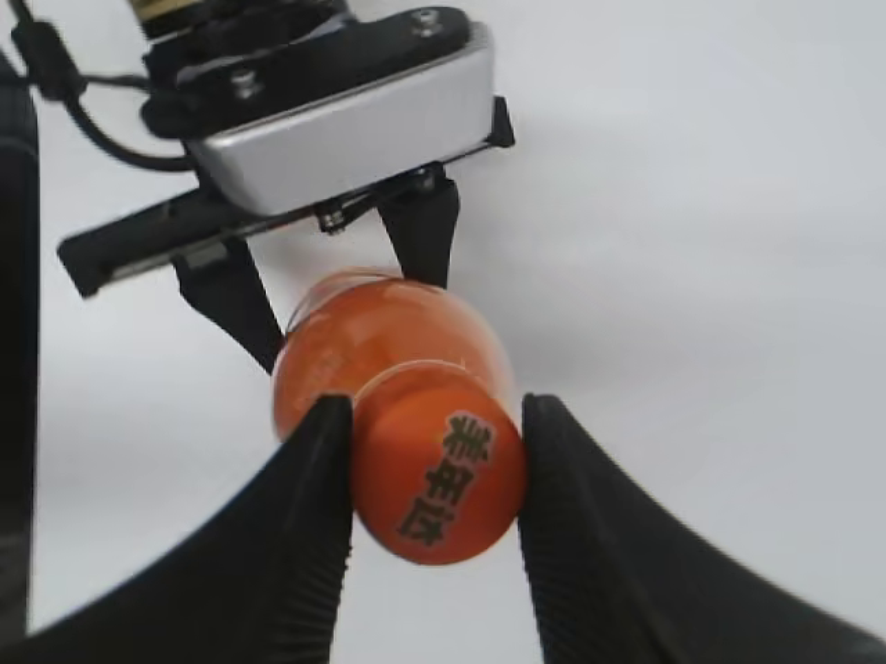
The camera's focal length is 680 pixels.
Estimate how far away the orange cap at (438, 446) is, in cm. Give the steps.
Actual span: about 3.1 cm
Opposite edges: (438, 368), (438, 563)
Span in pixels = 563 - 368 = 195 px
Distance = focal length * actual span / span in pixels = 680 * 3.1 / 195 = 10.8 cm
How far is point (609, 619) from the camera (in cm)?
6.5
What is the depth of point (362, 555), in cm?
34.2
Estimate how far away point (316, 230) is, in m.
0.335
